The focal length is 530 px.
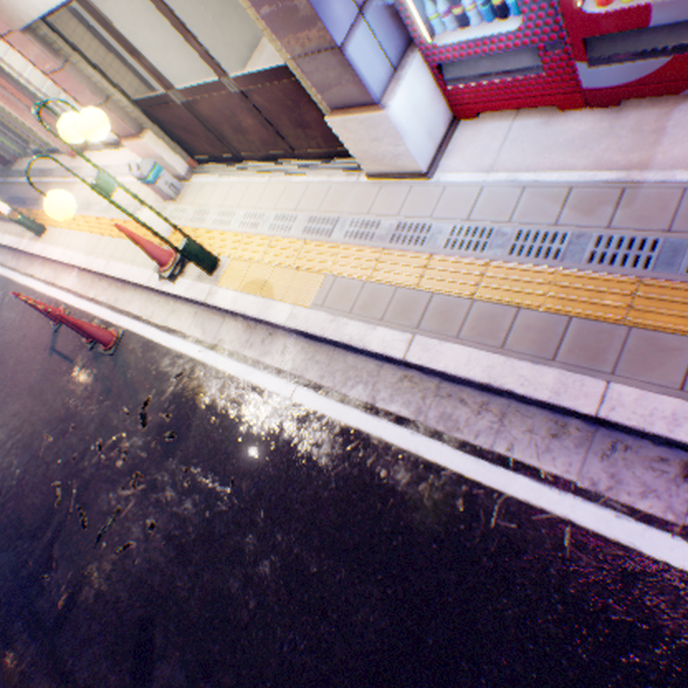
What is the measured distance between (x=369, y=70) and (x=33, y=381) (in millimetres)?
6867

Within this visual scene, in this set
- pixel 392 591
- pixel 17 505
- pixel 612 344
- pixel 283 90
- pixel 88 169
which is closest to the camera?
pixel 612 344

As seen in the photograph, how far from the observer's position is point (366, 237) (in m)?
4.99

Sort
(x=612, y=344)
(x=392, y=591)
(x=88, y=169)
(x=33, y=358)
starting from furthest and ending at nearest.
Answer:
1. (x=88, y=169)
2. (x=33, y=358)
3. (x=392, y=591)
4. (x=612, y=344)

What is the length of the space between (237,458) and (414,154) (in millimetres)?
3167

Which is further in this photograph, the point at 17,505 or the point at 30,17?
the point at 17,505

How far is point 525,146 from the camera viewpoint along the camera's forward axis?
14.7 feet

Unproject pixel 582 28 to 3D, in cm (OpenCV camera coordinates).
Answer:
(153, -206, 365)

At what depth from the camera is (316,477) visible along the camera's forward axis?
4399 millimetres

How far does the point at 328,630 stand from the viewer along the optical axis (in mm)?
3800

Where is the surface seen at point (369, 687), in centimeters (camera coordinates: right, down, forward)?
(14, 223, 351)

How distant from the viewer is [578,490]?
134 inches

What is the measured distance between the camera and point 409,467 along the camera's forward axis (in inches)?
158

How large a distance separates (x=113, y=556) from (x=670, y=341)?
5.18 meters

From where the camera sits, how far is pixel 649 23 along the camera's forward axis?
3460mm

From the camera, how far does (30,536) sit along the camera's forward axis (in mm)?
6153

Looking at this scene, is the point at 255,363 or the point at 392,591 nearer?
the point at 392,591

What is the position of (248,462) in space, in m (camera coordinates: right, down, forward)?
(-0.91, 1.10, 4.84)

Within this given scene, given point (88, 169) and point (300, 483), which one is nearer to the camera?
point (300, 483)

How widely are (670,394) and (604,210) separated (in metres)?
1.38

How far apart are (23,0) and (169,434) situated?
15.1 feet

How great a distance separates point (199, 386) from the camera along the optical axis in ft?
18.6

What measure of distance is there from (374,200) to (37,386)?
6.02 meters
